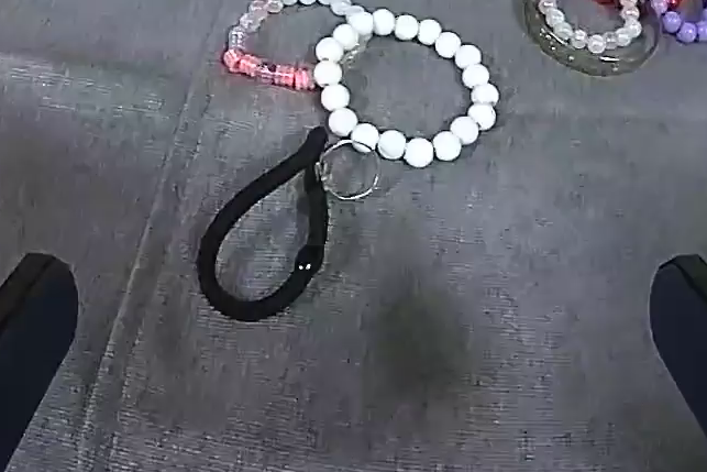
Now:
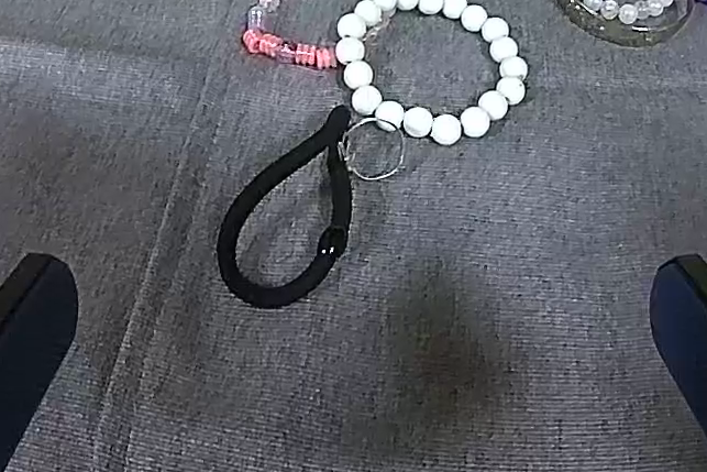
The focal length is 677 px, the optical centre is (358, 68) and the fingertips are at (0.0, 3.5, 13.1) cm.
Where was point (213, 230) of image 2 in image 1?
[193, 244]
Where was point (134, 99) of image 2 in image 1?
[118, 114]
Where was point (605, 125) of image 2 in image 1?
[572, 152]
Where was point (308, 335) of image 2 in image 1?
[285, 347]
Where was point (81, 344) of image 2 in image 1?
[75, 347]
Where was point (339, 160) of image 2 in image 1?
[316, 179]
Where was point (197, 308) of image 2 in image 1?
[178, 320]
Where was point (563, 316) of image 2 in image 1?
[530, 333]
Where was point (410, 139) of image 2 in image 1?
[384, 161]
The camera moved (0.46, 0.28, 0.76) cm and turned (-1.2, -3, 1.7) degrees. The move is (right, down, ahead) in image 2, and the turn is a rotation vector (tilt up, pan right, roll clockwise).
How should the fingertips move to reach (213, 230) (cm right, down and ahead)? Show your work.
In image 1: (193, 244)
Lens distortion: too large to triangulate
Estimated depth ≈ 18.8 cm
Right of the camera ≈ -4.2 cm
Down from the camera ≈ 4.7 cm
From the fingertips = (right, down, depth) − fingertips = (-4.2, 4.7, 18.8) − (0.0, 3.5, 13.1) = (-4.2, 1.2, 5.7) cm
Is that point where the fingertips would close? no
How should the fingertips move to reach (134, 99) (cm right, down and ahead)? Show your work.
In image 1: (118, 114)
Lens distortion: too large to triangulate
Estimated depth ≈ 21.7 cm
Right of the camera ≈ -7.5 cm
Down from the camera ≈ 1.0 cm
From the fingertips = (right, down, depth) − fingertips = (-7.5, 1.0, 21.7) − (0.0, 3.5, 13.1) = (-7.5, -2.5, 8.6) cm
Is that point where the fingertips would close? no
